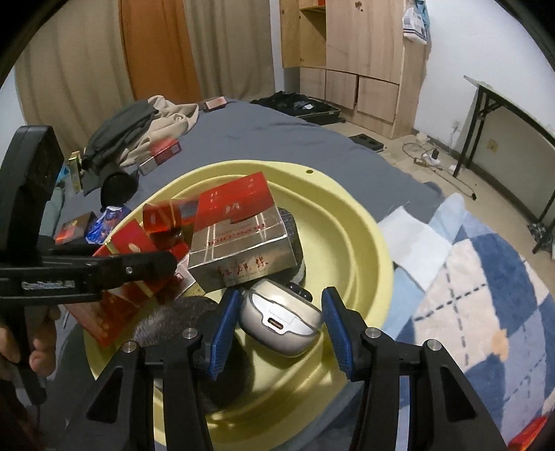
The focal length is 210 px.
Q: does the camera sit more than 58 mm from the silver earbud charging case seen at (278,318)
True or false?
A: true
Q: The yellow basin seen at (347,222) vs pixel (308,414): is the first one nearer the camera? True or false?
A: false
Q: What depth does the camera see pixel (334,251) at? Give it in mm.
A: around 181 mm
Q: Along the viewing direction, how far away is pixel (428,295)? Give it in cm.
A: around 15.3 cm
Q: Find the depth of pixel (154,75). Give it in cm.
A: around 118.5 cm
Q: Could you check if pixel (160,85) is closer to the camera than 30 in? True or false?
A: false
